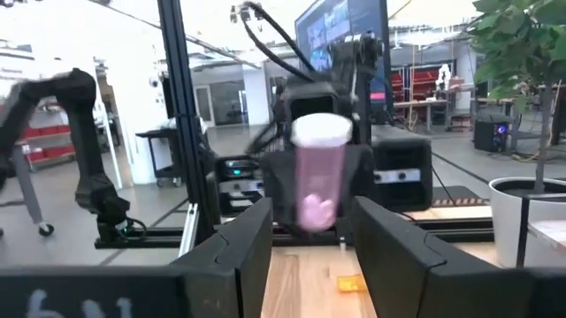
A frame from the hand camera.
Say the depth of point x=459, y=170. The depth is 3.627 m.
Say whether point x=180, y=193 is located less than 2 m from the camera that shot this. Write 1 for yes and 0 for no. 0
